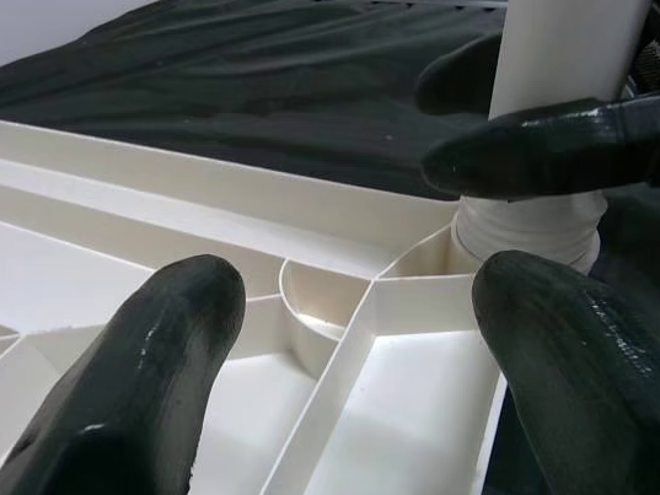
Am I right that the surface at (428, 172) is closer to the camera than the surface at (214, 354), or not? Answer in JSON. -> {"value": false}
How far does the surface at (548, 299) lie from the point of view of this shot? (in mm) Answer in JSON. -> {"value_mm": 76}
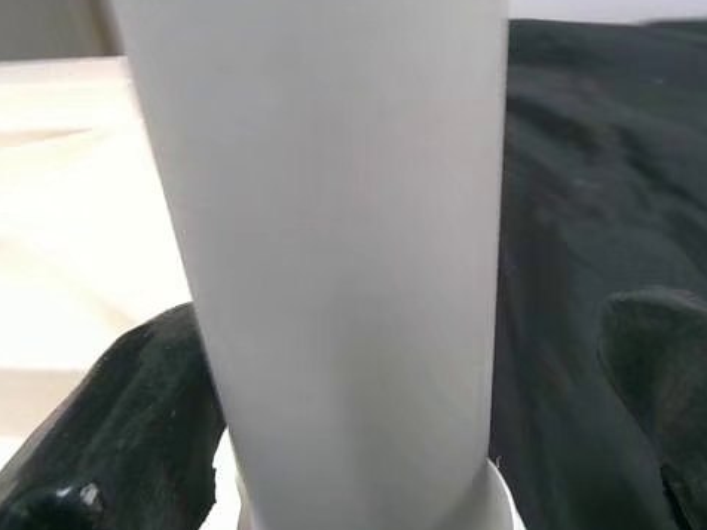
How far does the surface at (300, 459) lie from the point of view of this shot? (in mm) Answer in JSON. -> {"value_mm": 68}
